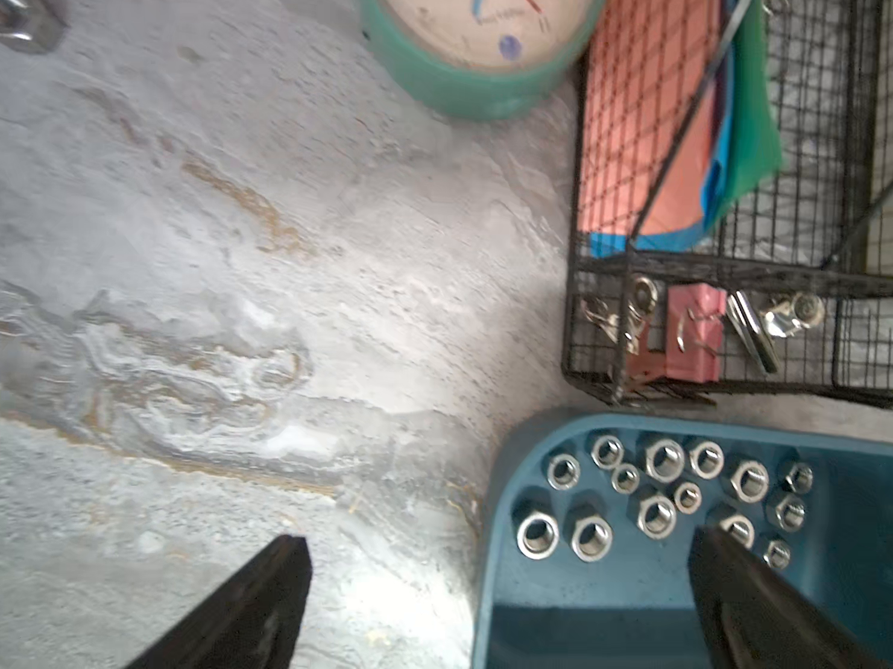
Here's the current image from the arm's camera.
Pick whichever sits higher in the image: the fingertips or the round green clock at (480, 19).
the round green clock at (480, 19)
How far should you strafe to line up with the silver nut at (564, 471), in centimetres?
3.7 cm right
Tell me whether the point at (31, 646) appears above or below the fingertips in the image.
below
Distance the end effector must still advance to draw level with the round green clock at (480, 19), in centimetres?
16.5 cm
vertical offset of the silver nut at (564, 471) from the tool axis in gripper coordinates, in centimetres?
8.8 cm down
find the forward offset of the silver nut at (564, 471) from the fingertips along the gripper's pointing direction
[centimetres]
10.4 cm
